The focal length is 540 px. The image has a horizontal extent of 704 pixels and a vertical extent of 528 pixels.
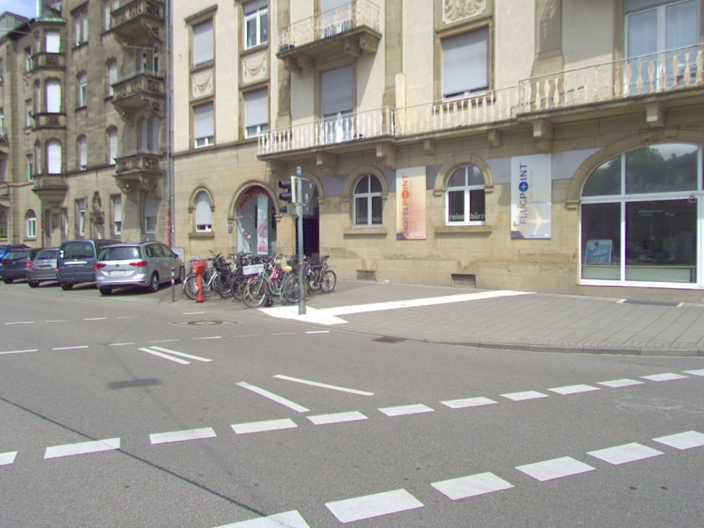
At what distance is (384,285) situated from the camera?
57.1 ft

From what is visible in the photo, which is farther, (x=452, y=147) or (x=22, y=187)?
(x=22, y=187)

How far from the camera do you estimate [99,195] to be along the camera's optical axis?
3013cm

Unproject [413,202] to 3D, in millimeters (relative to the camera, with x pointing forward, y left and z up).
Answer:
(17124, -1946, 1880)

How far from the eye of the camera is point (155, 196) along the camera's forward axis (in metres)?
25.7

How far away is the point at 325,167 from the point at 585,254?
8805mm

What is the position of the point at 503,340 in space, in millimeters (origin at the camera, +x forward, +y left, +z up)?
(9102, -2499, -1222)

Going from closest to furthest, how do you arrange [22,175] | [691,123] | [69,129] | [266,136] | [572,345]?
[572,345] < [691,123] < [266,136] < [69,129] < [22,175]

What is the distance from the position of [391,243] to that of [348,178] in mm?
2884

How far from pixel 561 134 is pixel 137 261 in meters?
12.8

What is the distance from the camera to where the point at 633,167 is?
1344cm

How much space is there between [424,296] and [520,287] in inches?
107

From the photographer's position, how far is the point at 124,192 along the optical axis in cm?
2690

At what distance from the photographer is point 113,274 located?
55.5 feet

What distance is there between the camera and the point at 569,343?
864 centimetres

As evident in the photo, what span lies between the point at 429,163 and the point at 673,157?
6.45m

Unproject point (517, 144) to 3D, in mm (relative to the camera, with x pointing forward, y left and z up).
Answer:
(14985, -4550, 3188)

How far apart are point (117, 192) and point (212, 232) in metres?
8.30

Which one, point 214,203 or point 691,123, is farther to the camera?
point 214,203

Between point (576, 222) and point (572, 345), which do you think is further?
point (576, 222)

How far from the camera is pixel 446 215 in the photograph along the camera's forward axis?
16.6 meters

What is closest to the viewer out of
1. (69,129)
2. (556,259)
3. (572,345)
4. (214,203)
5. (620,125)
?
(572,345)

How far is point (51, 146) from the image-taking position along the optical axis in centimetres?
3239
